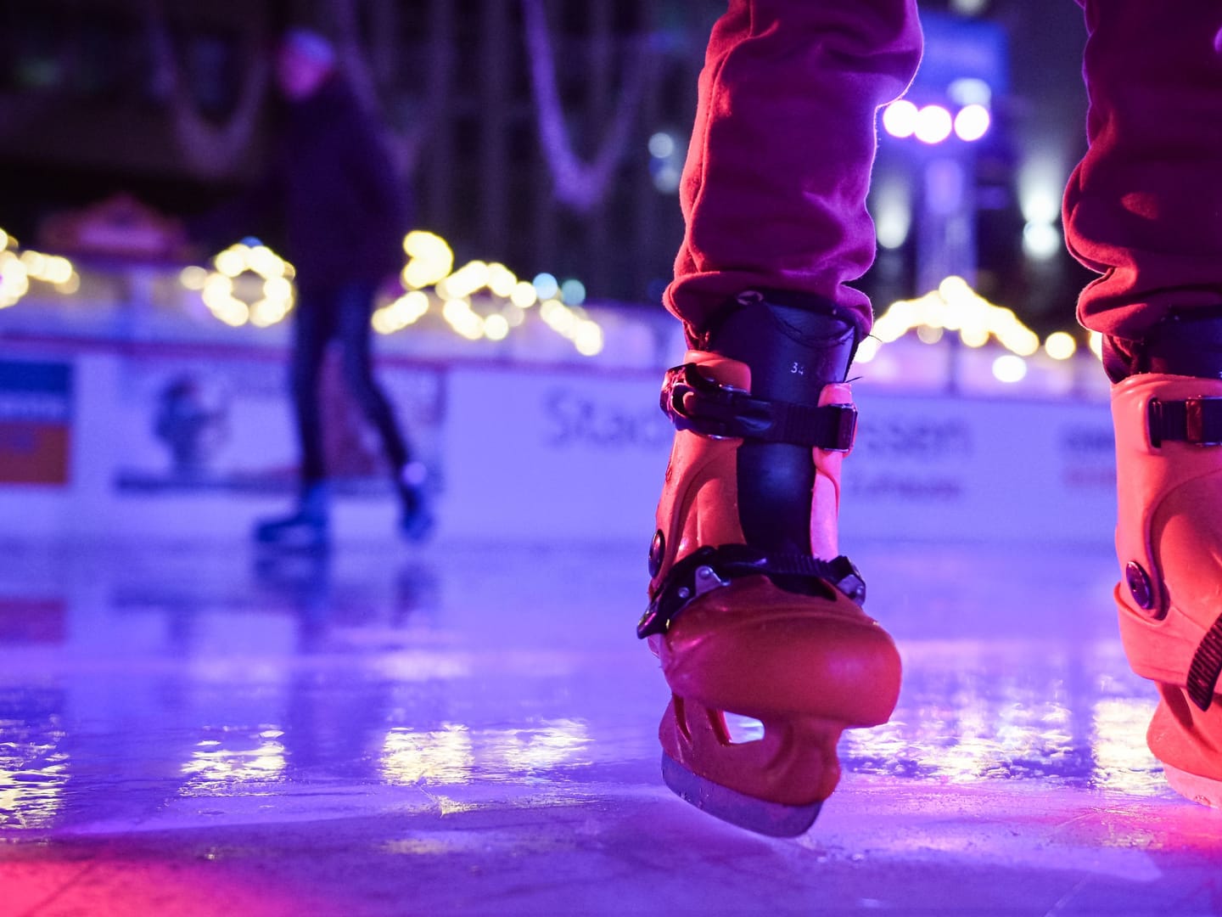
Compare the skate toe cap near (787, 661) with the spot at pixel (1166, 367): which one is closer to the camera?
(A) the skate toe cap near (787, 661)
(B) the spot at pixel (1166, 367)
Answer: (A) the skate toe cap near (787, 661)
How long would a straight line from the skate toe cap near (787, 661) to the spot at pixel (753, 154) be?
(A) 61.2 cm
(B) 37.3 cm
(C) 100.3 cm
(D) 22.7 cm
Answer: (B) 37.3 cm
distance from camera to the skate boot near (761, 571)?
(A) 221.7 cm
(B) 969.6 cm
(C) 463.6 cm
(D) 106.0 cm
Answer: (D) 106.0 cm
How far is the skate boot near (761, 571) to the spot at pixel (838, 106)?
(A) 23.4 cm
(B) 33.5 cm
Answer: (B) 33.5 cm
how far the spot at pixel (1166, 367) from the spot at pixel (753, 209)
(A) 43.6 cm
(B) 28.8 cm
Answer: (B) 28.8 cm
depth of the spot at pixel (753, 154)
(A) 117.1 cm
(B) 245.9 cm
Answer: (A) 117.1 cm
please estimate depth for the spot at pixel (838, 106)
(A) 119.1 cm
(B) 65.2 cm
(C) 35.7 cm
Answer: (A) 119.1 cm
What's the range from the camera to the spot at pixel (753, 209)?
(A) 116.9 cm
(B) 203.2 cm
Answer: (A) 116.9 cm
